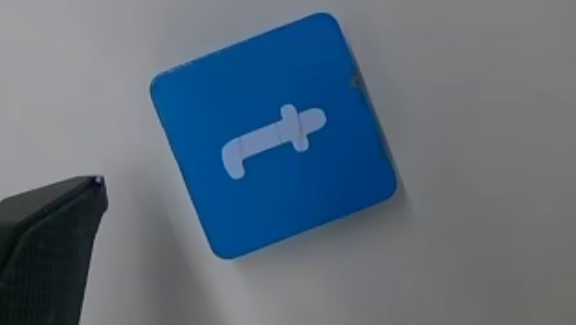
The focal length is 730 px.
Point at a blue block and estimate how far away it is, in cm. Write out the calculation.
Pixel: (272, 129)
Edges: (238, 42), (310, 229)
Apparent size = √((310 - 238)² + (229 - 42)²) = 200 px
True size ≈ 3.2 cm
Depth = focal length × true size / apparent size = 730 × 3.2 / 200 = 11.7 cm
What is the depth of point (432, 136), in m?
0.135
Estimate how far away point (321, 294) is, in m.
0.134
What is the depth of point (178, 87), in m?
0.117
